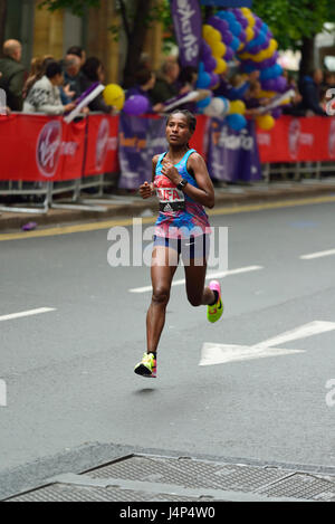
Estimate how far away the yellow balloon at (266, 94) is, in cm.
2168.8
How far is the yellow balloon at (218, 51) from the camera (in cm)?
1992.2
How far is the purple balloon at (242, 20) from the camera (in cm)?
2042.2
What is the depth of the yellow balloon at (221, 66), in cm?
2007.8
